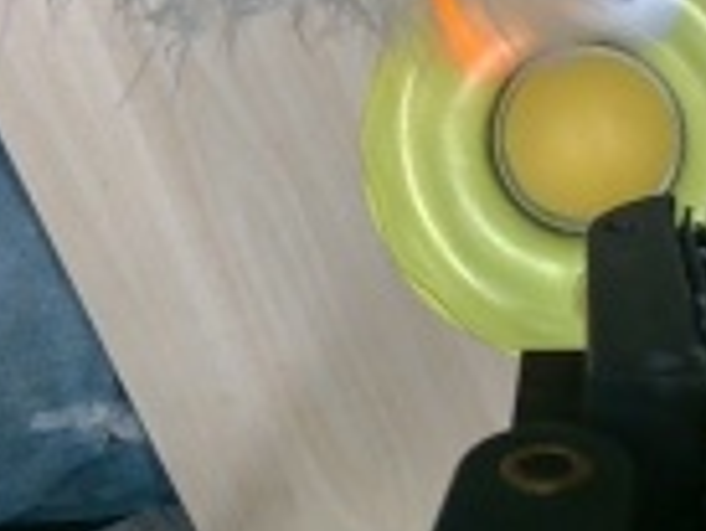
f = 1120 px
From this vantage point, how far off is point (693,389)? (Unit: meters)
0.080
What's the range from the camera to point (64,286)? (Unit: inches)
16.7
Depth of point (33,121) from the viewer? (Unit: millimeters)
384
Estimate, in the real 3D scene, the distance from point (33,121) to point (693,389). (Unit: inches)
13.1
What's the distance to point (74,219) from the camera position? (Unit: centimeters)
38.7
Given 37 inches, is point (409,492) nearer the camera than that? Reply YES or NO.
YES
